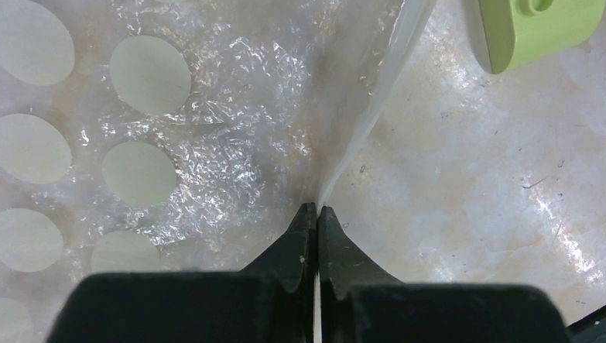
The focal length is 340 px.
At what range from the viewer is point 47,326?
0.571 feet

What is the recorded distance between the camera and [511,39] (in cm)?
11.5

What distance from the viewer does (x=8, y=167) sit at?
0.14 m

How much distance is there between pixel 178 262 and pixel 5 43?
0.11 meters

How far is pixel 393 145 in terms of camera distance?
14.4cm

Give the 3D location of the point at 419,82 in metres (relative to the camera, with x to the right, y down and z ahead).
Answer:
(0.048, -0.037, 0.135)

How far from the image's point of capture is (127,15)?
0.414ft

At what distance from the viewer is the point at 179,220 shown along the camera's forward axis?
0.15m

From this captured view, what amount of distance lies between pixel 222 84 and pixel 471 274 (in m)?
0.15

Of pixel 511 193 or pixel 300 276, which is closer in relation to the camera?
pixel 300 276

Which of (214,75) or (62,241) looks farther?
(62,241)

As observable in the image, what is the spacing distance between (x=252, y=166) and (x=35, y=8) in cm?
9.8

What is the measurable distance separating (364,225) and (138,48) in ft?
0.40

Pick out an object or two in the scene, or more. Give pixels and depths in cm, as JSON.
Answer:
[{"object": "lime-green block", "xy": [536, 21], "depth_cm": 11.0}, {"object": "zipper", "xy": [385, 71], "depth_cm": 13.3}, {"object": "worktop", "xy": [478, 187], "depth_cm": 15.1}]

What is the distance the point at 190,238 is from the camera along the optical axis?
0.517 ft

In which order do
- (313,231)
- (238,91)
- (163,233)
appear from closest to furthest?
(313,231) → (238,91) → (163,233)

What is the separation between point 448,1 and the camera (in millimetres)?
125

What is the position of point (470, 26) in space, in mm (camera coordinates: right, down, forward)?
(66, -57, 128)
